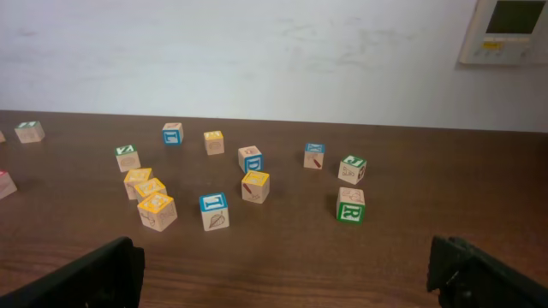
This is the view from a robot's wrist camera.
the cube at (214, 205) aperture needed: 3 cm
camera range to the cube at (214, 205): 33 cm
